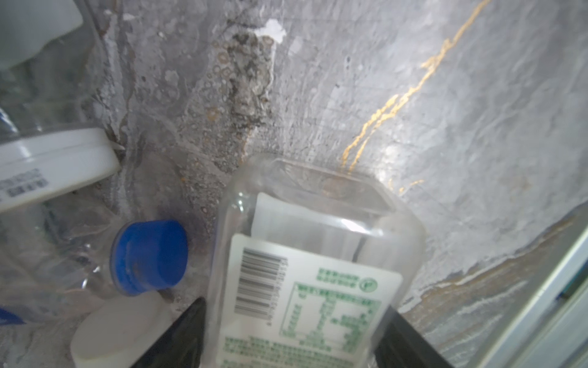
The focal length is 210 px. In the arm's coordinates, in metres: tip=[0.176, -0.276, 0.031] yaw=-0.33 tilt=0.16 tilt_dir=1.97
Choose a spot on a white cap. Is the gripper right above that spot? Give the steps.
White cap: pixel (120, 331)
Going straight down, the gripper lands at: (291, 272)
Error right in the picture ~ -0.081 m
Error up in the picture ~ -0.015 m
Picture right, in the arm's axes = (cos(yaw), sin(yaw)) = (cos(-0.33), sin(-0.33)) = (0.946, -0.324)
Picture up, in the arm's axes = (-sin(yaw), cos(yaw)) = (0.324, 0.946)
Move = error right * picture right + error up * picture up = -0.081 * (0.946, -0.324) + (-0.015) * (0.324, 0.946) = (-0.081, 0.012) m
Goal = tip + move = (0.176, -0.276) + (-0.081, 0.012) = (0.095, -0.264) m
Length of the move = sqrt((-0.081)**2 + 0.012**2) = 0.082 m
Lined up (within 0.02 m)? 0.082 >= 0.02, so no
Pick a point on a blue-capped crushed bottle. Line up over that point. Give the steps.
Blue-capped crushed bottle: pixel (148, 255)
Going straight down, the gripper lands at: (291, 272)
Error right in the picture ~ -0.059 m
Error up in the picture ~ 0.025 m
Picture right, in the arm's axes = (cos(yaw), sin(yaw)) = (cos(-0.33), sin(-0.33)) = (0.946, -0.324)
Picture up, in the arm's axes = (-sin(yaw), cos(yaw)) = (0.324, 0.946)
Move = error right * picture right + error up * picture up = -0.059 * (0.946, -0.324) + 0.025 * (0.324, 0.946) = (-0.048, 0.043) m
Goal = tip + move = (0.176, -0.276) + (-0.048, 0.043) = (0.128, -0.233) m
Length of the move = sqrt((-0.048)**2 + 0.043**2) = 0.064 m
Lined up before moving (within 0.02 m)? 0.064 >= 0.02, so no
